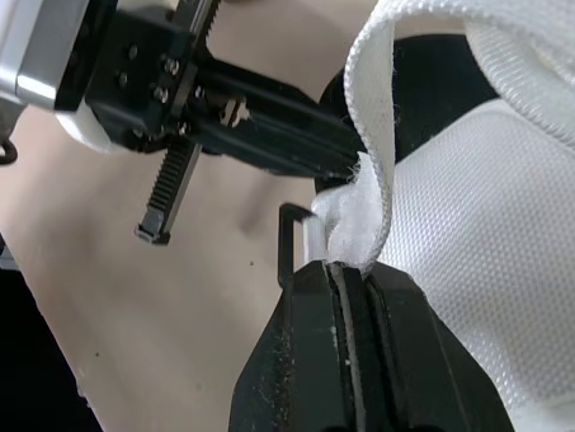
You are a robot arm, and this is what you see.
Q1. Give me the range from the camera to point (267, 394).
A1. 6.1 centimeters

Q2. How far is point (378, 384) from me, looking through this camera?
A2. 6.2 centimeters

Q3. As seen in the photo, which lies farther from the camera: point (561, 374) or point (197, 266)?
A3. point (197, 266)

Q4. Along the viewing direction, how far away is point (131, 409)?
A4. 24.9 centimeters

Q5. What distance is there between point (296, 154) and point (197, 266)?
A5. 10.7 centimeters

